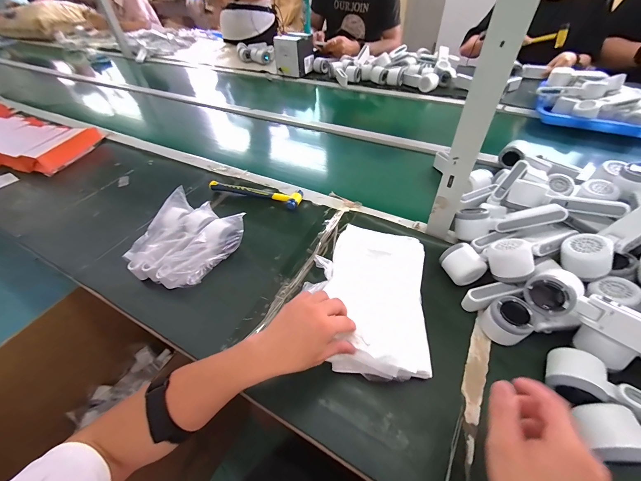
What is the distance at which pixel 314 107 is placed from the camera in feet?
4.888

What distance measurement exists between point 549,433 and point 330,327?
218mm

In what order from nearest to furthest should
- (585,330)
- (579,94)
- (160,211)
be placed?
(585,330) < (160,211) < (579,94)

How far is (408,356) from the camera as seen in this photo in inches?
15.08

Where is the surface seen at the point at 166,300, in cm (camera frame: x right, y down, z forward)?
(-31.1, 12.0, 56.4)

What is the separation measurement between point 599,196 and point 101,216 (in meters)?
1.103

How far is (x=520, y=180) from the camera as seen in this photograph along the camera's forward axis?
1.805 feet

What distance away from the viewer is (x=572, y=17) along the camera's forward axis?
1.139 m

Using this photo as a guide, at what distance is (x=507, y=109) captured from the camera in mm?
940

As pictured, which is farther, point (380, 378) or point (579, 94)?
point (579, 94)

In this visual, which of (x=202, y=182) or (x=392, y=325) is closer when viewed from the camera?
(x=392, y=325)

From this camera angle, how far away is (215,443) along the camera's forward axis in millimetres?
823

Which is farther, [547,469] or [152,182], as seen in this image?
[152,182]

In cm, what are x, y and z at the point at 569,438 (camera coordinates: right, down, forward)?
(19.8, 15.7, 22.2)

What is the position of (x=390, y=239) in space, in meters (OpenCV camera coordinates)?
(0.125, -0.003, 0.502)

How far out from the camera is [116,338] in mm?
848

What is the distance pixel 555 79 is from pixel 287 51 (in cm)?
101.1

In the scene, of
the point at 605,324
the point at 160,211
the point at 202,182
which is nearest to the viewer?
the point at 605,324

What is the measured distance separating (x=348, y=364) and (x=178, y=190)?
468mm

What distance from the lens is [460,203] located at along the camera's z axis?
59.5 cm

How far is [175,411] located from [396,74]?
1263mm

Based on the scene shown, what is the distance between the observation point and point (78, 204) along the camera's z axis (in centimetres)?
74.9
